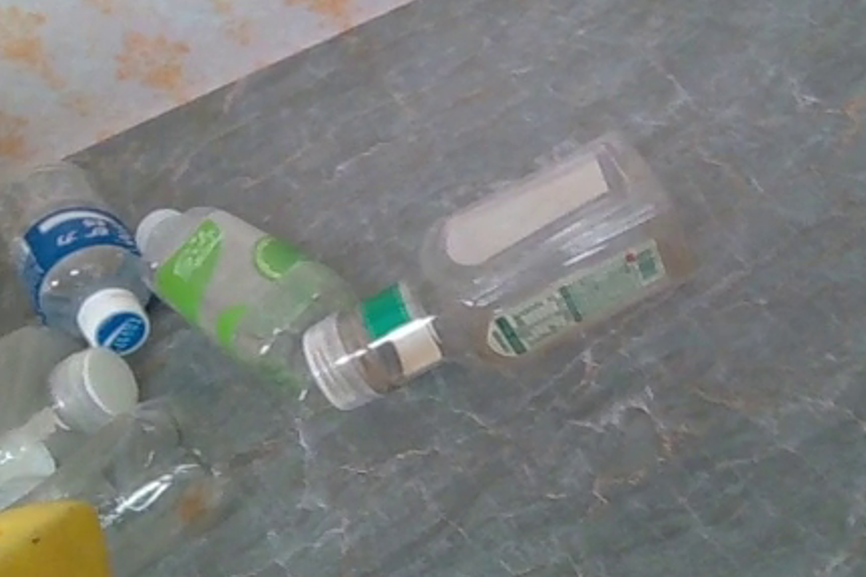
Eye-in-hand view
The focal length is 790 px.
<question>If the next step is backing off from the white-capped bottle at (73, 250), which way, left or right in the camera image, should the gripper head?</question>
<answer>right</answer>
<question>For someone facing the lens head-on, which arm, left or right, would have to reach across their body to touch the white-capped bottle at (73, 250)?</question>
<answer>left</answer>
